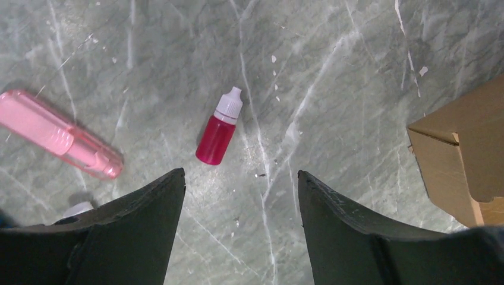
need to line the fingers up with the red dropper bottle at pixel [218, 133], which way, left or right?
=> Left
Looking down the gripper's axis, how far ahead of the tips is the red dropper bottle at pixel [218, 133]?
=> About 1.6 in
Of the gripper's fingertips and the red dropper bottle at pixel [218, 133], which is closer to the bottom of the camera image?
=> The gripper's fingertips
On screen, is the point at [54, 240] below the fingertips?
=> Yes
